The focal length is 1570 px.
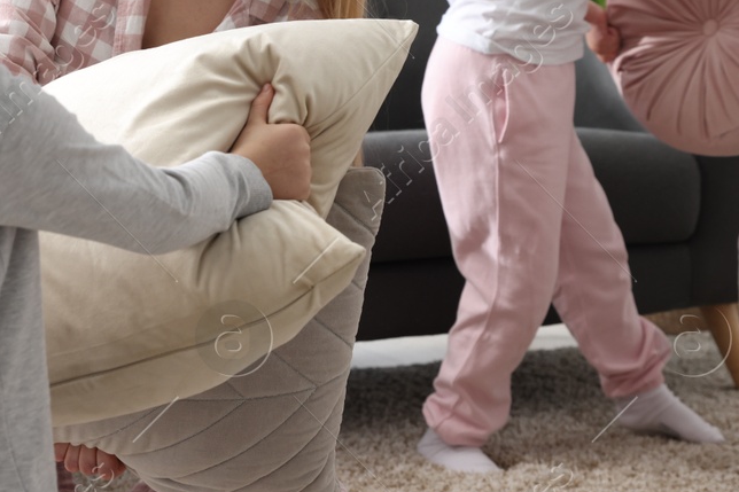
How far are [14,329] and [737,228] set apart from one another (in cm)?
179

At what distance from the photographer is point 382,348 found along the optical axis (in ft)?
9.90

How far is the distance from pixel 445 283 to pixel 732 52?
23.3 inches

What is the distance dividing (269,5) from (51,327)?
1.67ft

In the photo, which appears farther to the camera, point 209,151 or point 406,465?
point 406,465

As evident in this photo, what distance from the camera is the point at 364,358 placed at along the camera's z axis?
9.64 ft

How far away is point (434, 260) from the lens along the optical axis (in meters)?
2.48

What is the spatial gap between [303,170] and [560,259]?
3.49ft

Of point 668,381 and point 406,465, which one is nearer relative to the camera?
point 406,465

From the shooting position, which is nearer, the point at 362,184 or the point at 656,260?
the point at 362,184

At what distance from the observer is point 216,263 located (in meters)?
1.33

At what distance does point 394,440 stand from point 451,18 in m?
0.65

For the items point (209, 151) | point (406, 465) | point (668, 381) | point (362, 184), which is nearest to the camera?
point (209, 151)

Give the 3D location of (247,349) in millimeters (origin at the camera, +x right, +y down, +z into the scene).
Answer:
(-107, 90, 1410)

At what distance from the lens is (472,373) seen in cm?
231

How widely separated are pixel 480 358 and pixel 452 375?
5 cm

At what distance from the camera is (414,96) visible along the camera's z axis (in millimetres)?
2870

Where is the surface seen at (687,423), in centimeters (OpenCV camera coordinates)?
(49, 27, 242)

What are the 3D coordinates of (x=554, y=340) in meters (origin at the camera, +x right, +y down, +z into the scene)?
(0.36, 0.18, 3.08)

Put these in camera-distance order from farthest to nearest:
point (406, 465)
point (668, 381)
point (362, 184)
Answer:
point (668, 381)
point (406, 465)
point (362, 184)

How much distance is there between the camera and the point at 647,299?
261cm

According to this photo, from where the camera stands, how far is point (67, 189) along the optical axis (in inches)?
41.7

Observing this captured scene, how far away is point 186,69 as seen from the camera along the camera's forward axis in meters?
1.39
